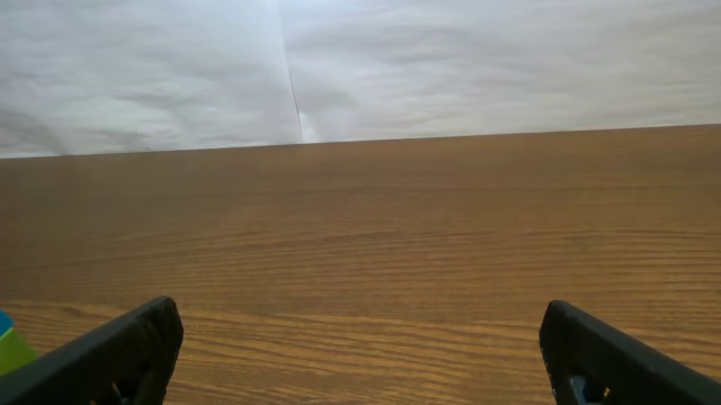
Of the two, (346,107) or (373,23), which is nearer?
(373,23)

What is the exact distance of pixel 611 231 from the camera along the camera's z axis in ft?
1.214

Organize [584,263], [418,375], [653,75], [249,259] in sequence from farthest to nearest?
1. [653,75]
2. [249,259]
3. [584,263]
4. [418,375]

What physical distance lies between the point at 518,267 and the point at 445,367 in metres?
0.131

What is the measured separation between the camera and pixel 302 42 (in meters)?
0.569

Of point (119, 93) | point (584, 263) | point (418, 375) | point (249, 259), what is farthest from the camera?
point (119, 93)

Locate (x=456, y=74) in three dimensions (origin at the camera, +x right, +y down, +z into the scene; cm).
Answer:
(14.9, -20.0, 55.9)

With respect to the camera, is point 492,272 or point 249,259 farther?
point 249,259

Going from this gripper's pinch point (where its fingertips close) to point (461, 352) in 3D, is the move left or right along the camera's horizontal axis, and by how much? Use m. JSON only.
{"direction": "right", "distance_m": 0.076}

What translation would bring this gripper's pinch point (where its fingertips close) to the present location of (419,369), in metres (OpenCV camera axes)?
(0.044, 0.089, 0.169)

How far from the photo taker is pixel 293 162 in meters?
0.604

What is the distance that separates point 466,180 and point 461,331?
0.245 m

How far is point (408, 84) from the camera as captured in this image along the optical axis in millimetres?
579

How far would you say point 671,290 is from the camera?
30.0 cm

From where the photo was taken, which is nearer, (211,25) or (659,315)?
(659,315)

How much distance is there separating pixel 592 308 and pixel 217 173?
0.540 m

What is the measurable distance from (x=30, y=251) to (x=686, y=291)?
2.356 feet

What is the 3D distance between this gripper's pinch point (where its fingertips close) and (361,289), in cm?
25.0

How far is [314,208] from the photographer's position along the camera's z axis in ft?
1.570

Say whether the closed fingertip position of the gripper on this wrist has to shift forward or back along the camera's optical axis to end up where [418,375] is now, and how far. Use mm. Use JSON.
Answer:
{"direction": "forward", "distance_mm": 165}

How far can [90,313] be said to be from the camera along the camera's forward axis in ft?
1.197

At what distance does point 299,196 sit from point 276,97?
0.217m

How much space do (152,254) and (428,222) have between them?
327 mm

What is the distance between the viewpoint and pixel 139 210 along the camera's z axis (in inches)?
20.94

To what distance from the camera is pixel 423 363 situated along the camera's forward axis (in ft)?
0.892

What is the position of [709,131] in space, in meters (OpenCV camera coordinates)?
(0.496, -0.107, 0.519)

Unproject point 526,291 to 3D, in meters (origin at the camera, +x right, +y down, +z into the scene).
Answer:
(0.145, 0.074, 0.317)
